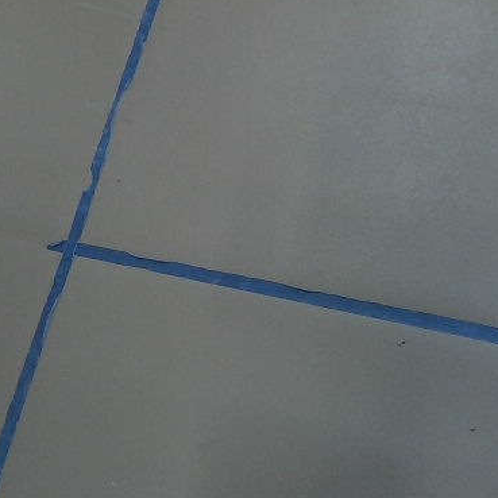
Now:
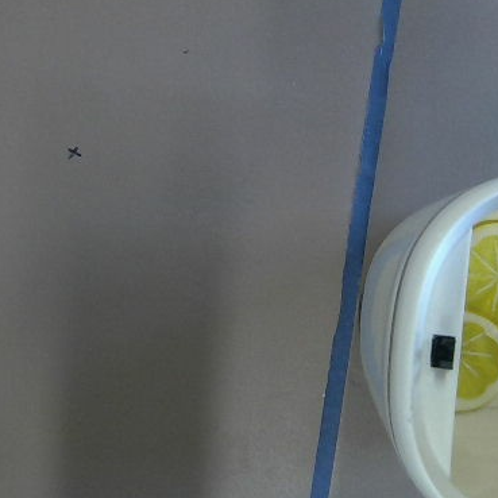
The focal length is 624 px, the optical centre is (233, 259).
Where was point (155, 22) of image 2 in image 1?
[445, 398]
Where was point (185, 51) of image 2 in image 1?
[473, 430]
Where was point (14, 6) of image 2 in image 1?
[311, 367]
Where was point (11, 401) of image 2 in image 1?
out of view
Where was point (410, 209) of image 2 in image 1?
out of view
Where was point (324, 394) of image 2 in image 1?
out of view
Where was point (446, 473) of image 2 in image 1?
out of view
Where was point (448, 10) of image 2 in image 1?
out of view
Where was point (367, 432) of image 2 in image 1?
out of view
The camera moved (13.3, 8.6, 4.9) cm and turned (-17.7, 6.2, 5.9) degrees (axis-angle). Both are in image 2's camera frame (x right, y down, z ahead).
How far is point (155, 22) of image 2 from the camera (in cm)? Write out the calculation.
In image 1: (445, 398)
Lens distortion: small
Corrected for the turn = (445, 398) rotated by (17.7, -6.2, -5.9) degrees = (372, 184)
Shift in x = 372 − 155 = 217 px
Pixels from centre = 372 − 233 = 139 px
Depth = (focal length × move right − pixels from centre × move ahead) ÷ shift = (624 × 13.3 − 139 × 4.9) ÷ 217 = (8299.2 − 681.1) ÷ 217 = 7618.1 ÷ 217 = 35.1 cm
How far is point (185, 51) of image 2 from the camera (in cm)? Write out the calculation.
In image 1: (473, 430)
Lens distortion: small
Corrected for the turn = (473, 430) rotated by (17.7, -6.2, -5.9) degrees = (398, 210)
Shift in x = 398 − 185 = 213 px
Pixels from centre = 398 − 233 = 165 px
Depth = (focal length × move right − pixels from centre × move ahead) ÷ shift = (624 × 13.3 − 165 × 4.9) ÷ 213 = (8299.2 − 808.5) ÷ 213 = 7490.7 ÷ 213 = 35.2 cm
